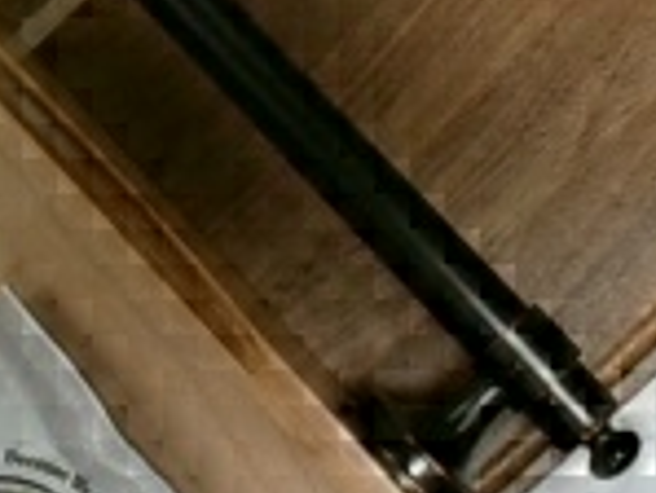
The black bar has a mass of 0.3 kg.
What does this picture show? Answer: It is a blurry close-up of a shiny black bar with a rounded knob at its end, mounted on a brown wooden surface, with part of a white item with printing on it in the lower left corner.
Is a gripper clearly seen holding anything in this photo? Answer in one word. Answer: No
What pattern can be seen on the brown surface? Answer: It has a streaky wood grain pattern.
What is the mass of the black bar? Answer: The black bar has a mass of 0.3 kg.
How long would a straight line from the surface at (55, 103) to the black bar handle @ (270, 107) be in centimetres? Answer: 6.1 centimetres.
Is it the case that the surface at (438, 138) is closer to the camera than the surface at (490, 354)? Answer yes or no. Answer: No.
